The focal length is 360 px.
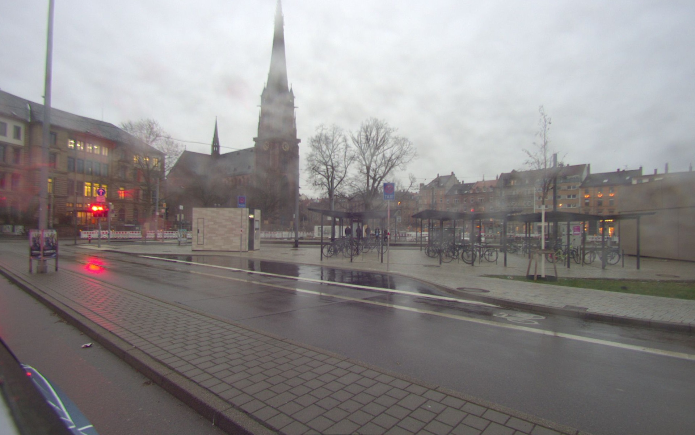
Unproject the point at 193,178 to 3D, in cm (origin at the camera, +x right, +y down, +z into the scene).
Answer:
(-2806, -690, 6813)

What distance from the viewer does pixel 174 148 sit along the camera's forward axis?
2632 inches

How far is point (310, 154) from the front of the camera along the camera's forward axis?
2831 inches

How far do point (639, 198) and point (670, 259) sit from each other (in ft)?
13.5

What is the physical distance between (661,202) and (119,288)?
2738 cm

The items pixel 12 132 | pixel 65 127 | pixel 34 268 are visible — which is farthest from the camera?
pixel 65 127

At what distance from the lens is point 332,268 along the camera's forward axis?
1439 cm

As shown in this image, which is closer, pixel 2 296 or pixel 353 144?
pixel 2 296

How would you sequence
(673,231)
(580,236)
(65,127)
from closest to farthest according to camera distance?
1. (673,231)
2. (580,236)
3. (65,127)

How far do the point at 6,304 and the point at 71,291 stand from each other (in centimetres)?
102

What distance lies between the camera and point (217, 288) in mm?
23085

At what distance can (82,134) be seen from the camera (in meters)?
71.5

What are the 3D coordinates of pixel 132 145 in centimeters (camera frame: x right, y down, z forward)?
(-3892, -1270, 6701)

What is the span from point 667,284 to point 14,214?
7641 centimetres

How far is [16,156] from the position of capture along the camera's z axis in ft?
215

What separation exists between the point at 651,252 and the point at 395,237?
95.6 ft

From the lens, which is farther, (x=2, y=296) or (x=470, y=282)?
(x=470, y=282)

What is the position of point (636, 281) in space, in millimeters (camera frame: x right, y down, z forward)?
(10968, 2339, 13455)

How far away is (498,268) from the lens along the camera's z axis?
53.8 feet

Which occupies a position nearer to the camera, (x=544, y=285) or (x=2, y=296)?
(x=2, y=296)

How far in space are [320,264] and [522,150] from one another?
9.02 meters

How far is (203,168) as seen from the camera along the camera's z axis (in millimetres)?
76390

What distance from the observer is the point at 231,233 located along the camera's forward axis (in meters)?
23.3
